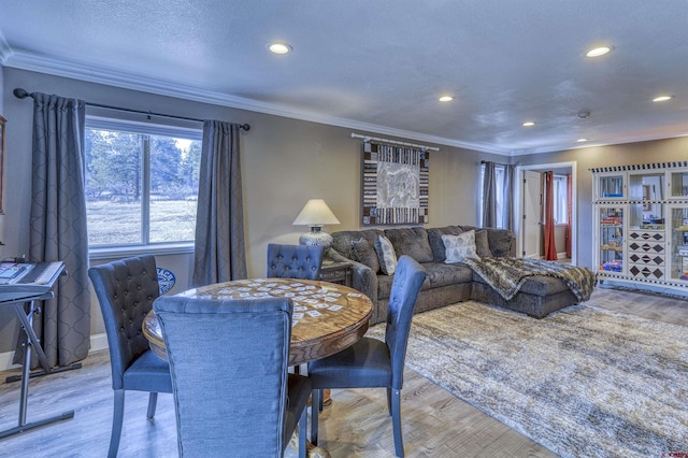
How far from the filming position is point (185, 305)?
1.08m

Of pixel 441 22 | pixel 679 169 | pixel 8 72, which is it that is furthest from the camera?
pixel 679 169

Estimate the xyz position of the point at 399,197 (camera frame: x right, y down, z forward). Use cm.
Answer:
(83, -48, 524)

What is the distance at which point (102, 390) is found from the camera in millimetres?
2436

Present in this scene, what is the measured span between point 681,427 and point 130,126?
4.57 meters

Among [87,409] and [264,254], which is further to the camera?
[264,254]

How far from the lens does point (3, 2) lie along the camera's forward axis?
1999 millimetres

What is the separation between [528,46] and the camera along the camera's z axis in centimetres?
246

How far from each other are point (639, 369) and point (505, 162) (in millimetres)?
4905

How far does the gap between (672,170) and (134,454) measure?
6608mm

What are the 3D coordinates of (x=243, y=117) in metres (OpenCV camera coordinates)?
(-1.09, -1.20, 3.78)

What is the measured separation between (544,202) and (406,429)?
743cm

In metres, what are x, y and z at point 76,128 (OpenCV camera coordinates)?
(-2.15, -0.81, 2.82)

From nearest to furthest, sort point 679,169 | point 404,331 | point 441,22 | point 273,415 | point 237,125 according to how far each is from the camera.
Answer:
1. point 273,415
2. point 404,331
3. point 441,22
4. point 237,125
5. point 679,169

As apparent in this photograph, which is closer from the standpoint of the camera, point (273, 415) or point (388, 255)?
point (273, 415)

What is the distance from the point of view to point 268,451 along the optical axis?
1196 millimetres

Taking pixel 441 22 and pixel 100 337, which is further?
pixel 100 337

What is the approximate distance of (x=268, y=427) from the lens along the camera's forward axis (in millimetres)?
1190

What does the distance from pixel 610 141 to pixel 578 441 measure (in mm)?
5439

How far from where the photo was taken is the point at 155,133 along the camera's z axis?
3340 millimetres

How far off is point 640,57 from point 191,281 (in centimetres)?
422

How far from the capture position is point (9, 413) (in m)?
2.16

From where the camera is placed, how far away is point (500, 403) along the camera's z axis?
2.27m
